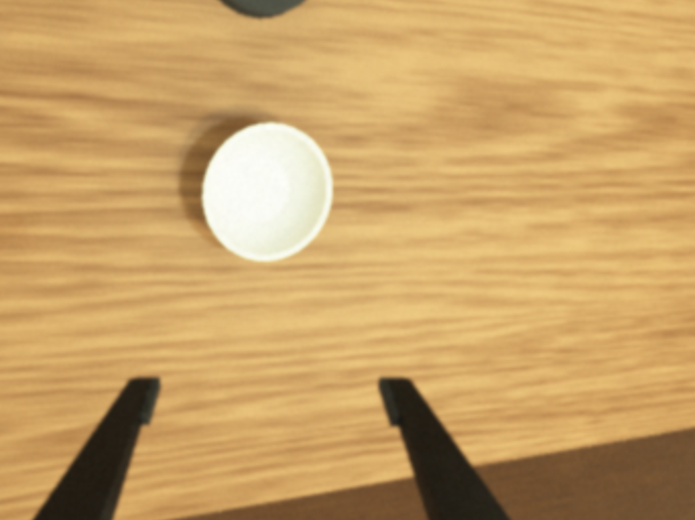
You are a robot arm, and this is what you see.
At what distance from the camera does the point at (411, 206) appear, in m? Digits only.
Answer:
0.446
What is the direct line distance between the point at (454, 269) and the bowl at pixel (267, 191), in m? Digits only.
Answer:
0.197
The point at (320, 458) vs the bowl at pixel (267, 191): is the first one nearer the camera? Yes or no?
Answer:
no
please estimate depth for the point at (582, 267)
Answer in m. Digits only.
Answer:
0.556
